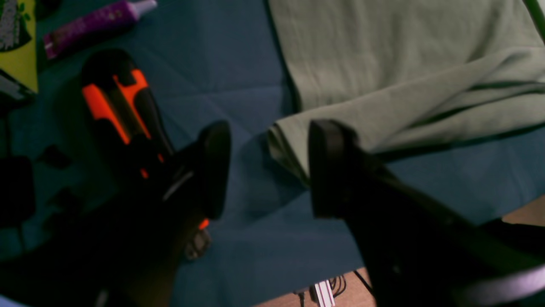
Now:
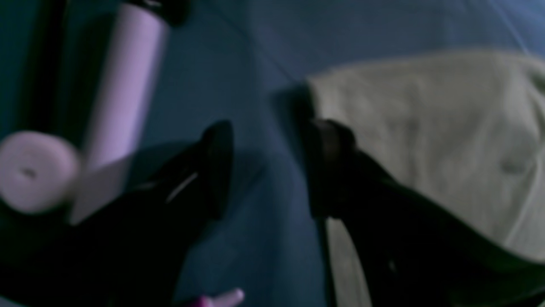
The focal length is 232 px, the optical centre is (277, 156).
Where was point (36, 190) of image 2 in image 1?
out of view
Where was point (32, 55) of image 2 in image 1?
out of view
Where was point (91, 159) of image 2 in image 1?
out of view
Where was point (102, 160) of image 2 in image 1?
out of view
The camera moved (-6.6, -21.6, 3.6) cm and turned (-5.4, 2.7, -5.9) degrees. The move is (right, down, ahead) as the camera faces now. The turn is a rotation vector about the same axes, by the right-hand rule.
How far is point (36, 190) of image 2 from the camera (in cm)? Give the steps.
Match in image 1: out of view, so can't triangulate
Depth by eye ≈ 8.9 cm
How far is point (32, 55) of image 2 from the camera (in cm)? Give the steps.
Match in image 1: out of view, so can't triangulate
Depth by eye ≈ 10.8 cm
